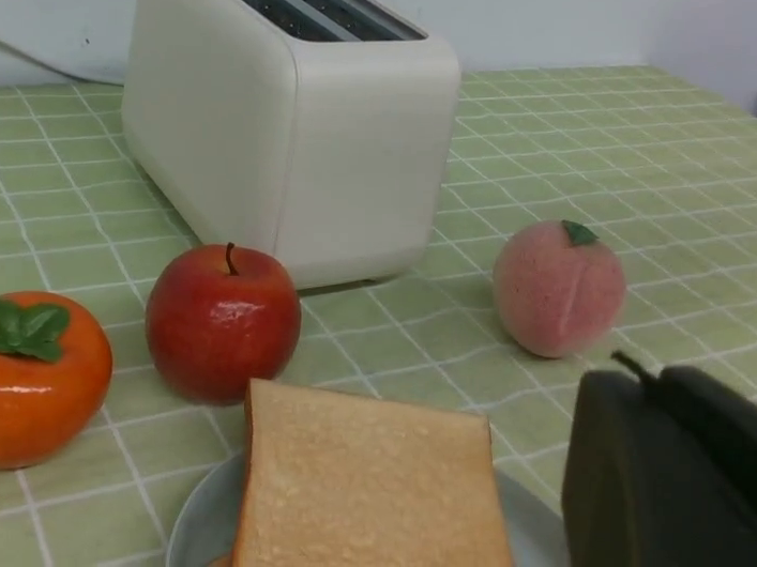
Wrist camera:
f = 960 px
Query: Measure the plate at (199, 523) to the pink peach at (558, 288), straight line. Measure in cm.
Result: Close to 24.9 cm.
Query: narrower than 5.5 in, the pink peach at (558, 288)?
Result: Yes
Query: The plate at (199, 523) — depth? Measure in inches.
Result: I'd say 15.8 in.
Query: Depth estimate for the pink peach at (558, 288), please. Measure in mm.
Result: That's 539 mm.
